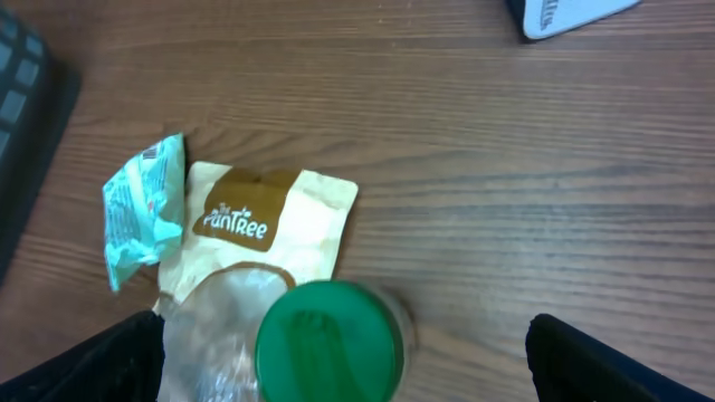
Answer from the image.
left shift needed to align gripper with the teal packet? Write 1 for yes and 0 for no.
1

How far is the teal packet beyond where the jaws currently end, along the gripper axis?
0.170 meters

